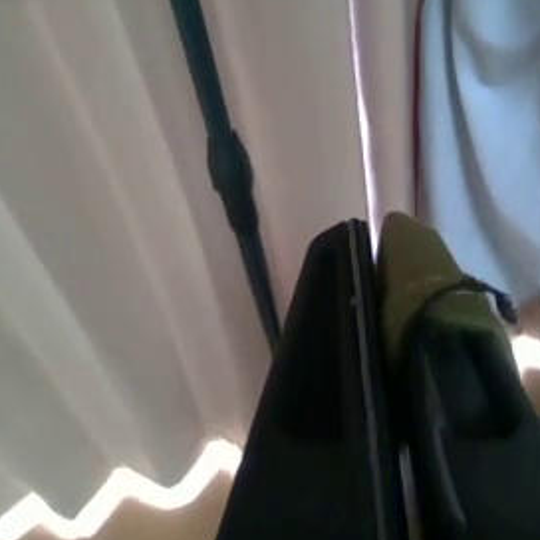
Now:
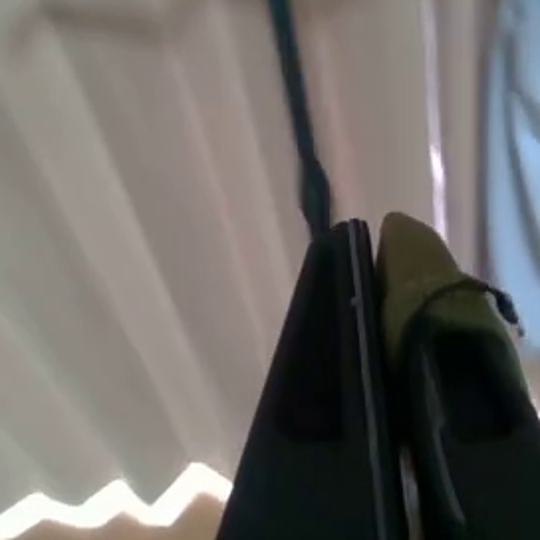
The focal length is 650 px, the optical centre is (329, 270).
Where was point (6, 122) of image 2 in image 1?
out of view
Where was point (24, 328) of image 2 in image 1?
out of view
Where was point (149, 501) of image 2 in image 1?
[71, 511]
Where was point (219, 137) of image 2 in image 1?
[100, 100]
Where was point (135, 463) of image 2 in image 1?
[46, 474]
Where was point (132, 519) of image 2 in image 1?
[48, 532]
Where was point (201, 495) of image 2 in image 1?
[127, 500]
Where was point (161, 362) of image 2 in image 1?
[62, 363]
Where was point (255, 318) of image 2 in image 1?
[166, 306]
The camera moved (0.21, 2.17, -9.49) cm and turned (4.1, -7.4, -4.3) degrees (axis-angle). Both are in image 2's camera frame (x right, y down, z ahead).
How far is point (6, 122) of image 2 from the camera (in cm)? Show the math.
Same point in image 1: out of view, so can't triangulate
Estimated depth ≈ 63.9 cm
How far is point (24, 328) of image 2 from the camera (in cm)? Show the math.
Same point in image 1: out of view, so can't triangulate
Estimated depth ≈ 85.6 cm
